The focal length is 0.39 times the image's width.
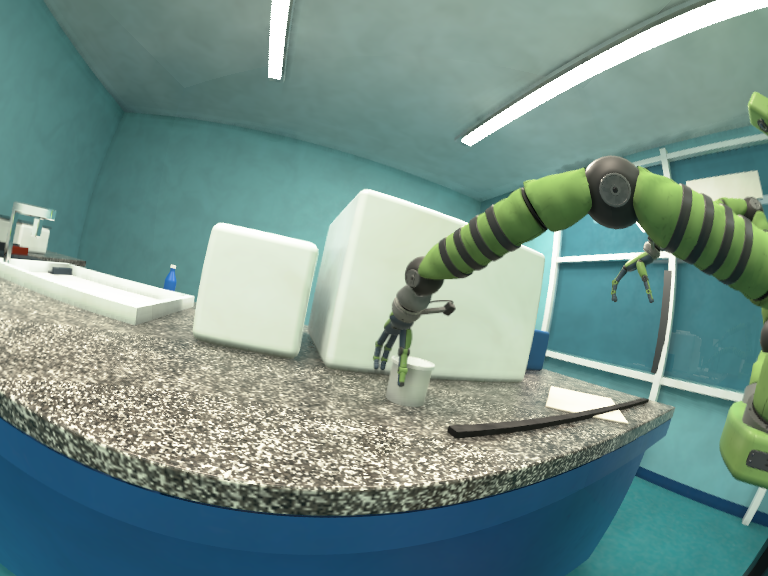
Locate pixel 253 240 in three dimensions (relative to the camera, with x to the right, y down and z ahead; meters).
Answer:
(-0.362, -0.132, 0.759)

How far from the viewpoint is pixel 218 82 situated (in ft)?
8.103

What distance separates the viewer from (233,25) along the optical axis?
161.8 cm

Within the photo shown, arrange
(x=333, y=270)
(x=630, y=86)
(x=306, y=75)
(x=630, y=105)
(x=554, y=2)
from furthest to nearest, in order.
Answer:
(x=306, y=75)
(x=630, y=105)
(x=630, y=86)
(x=554, y=2)
(x=333, y=270)

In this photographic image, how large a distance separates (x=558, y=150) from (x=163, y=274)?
5.268m

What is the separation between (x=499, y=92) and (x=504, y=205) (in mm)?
2587

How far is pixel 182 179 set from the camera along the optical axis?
10.886 feet

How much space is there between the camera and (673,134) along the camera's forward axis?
1.573m

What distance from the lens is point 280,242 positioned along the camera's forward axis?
78.6 cm

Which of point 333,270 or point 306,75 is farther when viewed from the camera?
point 306,75

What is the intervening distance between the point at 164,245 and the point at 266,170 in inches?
70.98

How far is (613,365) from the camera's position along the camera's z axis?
2.198 metres

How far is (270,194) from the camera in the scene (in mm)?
3775

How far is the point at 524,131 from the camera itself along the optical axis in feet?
8.633

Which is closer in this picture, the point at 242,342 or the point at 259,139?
the point at 242,342

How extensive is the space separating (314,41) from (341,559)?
121.18 inches

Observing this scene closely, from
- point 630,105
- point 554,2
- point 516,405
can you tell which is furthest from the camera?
point 630,105

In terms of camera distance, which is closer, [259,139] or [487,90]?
[487,90]

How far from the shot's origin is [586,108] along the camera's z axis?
1913 millimetres

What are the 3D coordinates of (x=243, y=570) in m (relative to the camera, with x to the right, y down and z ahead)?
(-0.234, 0.471, 0.290)

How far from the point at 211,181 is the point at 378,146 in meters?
2.406

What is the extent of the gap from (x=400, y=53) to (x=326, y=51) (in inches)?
26.46

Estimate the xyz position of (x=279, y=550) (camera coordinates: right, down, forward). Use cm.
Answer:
(-13.5, 33.9, 25.8)
